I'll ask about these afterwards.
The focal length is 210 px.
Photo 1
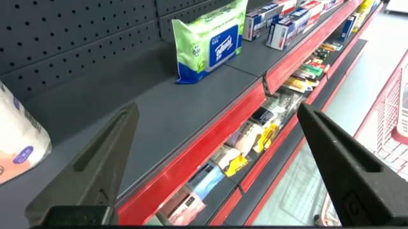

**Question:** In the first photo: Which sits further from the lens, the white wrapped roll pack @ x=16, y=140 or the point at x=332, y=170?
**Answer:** The white wrapped roll pack @ x=16, y=140.

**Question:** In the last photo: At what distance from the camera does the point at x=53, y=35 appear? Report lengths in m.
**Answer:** 0.38 m.

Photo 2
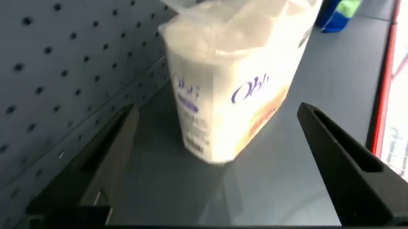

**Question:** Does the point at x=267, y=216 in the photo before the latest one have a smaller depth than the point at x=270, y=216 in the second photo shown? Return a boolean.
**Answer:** False

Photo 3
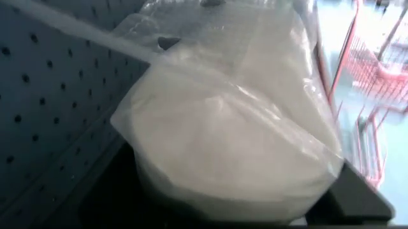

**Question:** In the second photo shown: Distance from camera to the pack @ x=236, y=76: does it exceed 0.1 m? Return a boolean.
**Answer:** True

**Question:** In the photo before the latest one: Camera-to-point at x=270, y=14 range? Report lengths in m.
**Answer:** 0.15 m.

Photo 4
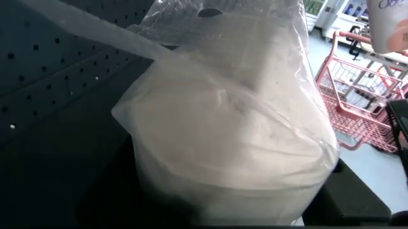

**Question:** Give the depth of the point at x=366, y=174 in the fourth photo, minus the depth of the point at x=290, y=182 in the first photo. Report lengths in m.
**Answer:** 0.33 m.

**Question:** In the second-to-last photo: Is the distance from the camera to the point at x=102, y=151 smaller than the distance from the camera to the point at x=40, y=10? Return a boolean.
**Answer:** False

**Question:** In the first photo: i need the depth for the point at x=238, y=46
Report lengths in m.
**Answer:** 0.46 m.

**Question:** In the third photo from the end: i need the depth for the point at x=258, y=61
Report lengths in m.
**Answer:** 0.15 m.

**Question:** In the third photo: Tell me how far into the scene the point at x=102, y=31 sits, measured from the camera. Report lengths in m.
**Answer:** 0.27 m.

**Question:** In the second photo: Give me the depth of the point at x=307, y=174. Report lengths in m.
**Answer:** 0.24 m.

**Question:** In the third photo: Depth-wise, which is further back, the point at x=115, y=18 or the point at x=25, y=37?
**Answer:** The point at x=115, y=18.

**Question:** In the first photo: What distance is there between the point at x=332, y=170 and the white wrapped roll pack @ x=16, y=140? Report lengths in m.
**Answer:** 0.31 m.

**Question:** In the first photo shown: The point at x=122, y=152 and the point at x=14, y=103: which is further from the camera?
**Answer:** The point at x=14, y=103.

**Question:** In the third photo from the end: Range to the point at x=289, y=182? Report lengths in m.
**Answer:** 0.24 m.

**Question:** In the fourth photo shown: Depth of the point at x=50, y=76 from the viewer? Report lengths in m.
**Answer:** 0.26 m.

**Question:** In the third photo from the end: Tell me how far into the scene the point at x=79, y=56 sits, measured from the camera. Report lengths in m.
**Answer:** 0.22 m.

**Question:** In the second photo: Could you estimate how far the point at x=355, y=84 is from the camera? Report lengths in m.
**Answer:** 0.33 m.

